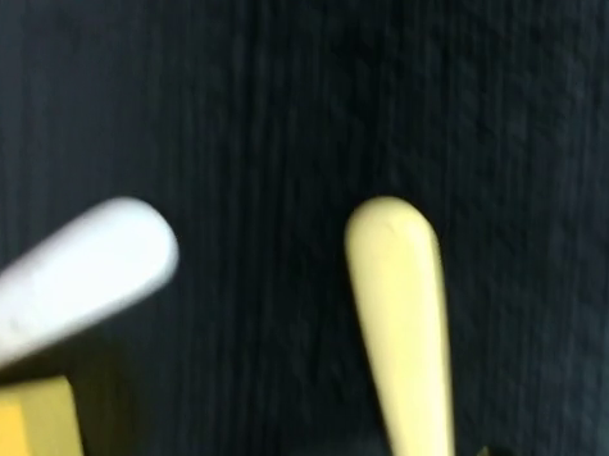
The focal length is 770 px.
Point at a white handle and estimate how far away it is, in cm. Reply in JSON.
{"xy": [90, 269], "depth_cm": 19.8}
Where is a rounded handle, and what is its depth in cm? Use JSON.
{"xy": [394, 287], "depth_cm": 19.3}
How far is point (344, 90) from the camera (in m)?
0.192
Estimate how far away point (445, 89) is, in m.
0.192
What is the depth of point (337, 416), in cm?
20.7
